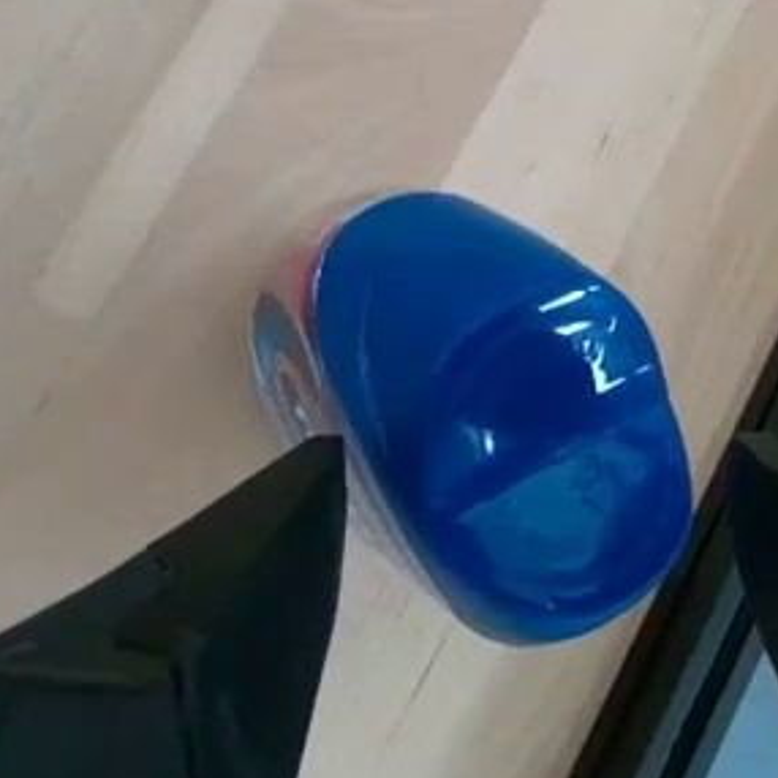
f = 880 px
* **the wide blue-capped bottle estimated length (cm):** 6.6
* **grip width for the wide blue-capped bottle (cm):** 4.3
